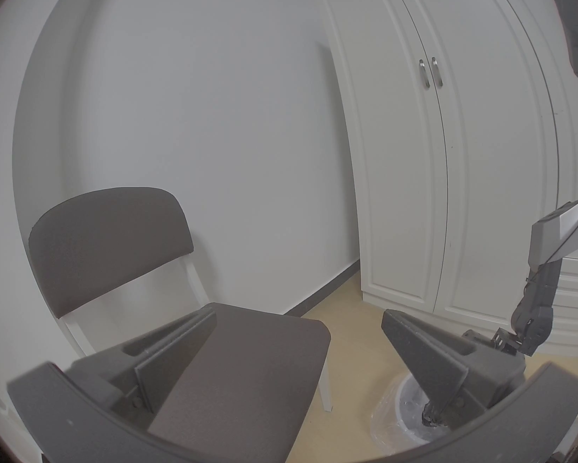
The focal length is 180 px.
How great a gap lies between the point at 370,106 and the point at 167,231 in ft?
2.719

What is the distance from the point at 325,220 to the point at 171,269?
77.6 centimetres

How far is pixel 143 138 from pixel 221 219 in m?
0.389

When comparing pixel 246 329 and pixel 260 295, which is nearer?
pixel 246 329

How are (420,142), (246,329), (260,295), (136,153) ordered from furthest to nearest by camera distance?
(260,295)
(420,142)
(136,153)
(246,329)

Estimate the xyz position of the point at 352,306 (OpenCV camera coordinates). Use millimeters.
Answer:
(360, 435, 969)

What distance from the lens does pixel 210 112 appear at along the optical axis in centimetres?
56.0

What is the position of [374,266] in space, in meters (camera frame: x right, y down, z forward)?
(0.426, 0.180, 0.846)

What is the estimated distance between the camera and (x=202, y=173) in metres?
0.588

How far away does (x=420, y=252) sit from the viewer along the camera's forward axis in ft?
2.082

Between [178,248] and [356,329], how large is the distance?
845 millimetres

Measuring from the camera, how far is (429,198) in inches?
21.65

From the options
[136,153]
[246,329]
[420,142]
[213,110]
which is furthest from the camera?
[213,110]

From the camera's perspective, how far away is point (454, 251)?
51.9 centimetres

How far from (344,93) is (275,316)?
88.5 centimetres

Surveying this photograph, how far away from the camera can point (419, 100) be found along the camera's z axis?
1.454 feet

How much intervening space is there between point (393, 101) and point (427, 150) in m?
0.226

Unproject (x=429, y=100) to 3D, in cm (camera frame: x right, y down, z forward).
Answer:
(47.2, -43.8, 41.9)

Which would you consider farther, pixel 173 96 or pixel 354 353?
pixel 354 353

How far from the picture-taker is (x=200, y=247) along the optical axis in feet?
2.031

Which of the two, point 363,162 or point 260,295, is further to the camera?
point 260,295

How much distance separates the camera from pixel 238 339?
353mm

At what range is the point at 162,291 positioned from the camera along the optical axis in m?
0.542
